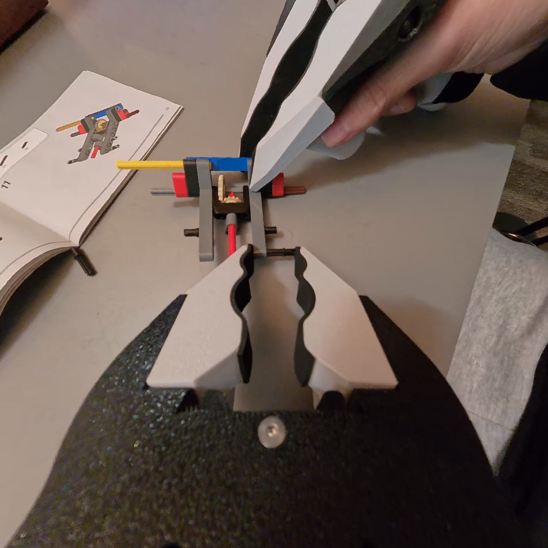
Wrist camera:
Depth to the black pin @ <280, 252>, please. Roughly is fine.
14 cm
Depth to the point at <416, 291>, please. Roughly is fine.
14 cm
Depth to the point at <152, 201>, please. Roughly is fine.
17 cm
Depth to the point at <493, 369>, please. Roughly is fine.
19 cm
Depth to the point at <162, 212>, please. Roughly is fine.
17 cm
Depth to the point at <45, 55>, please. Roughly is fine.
21 cm
